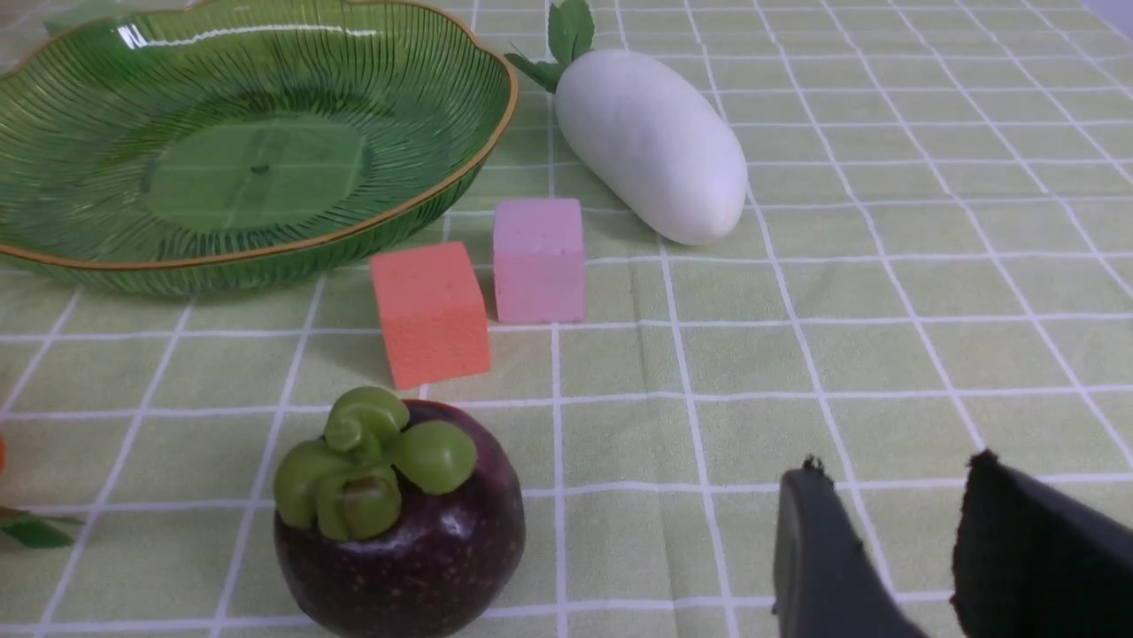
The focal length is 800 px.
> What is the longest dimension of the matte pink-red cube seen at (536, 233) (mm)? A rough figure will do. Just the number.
48
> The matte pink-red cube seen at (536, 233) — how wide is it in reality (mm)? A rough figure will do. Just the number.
34
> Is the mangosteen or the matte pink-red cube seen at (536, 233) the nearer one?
mangosteen
